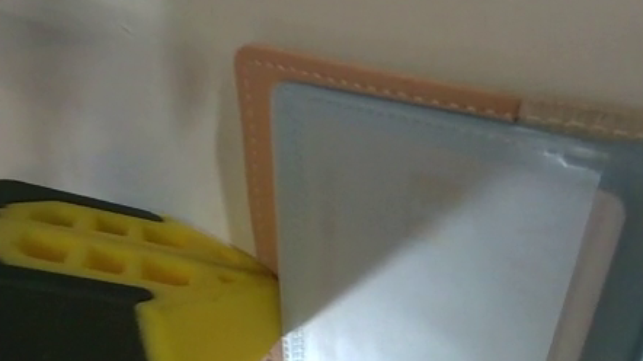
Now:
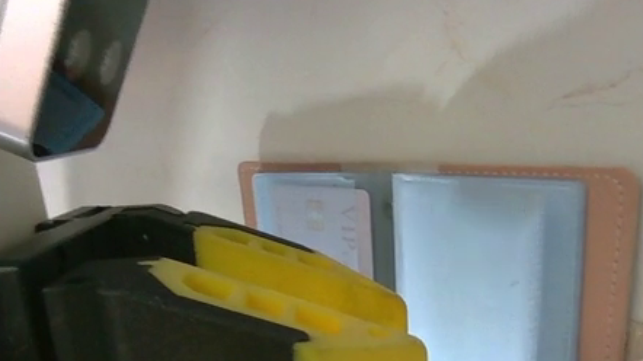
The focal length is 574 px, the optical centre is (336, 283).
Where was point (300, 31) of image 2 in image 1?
out of view
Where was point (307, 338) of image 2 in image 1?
moved
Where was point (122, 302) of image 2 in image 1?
moved
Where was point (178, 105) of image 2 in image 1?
out of view
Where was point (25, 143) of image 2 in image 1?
moved
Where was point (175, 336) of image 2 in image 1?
moved
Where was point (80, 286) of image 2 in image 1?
moved
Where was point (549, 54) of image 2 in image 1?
out of view
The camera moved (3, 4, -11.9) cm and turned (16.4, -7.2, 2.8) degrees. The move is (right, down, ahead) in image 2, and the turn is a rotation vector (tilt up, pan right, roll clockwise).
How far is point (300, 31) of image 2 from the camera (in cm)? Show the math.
Match in image 1: out of view, so can't triangulate
Depth by eye ≈ 21.0 cm
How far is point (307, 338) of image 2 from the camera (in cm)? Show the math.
Match in image 1: it moved, so can't triangulate
Depth by eye ≈ 10.6 cm
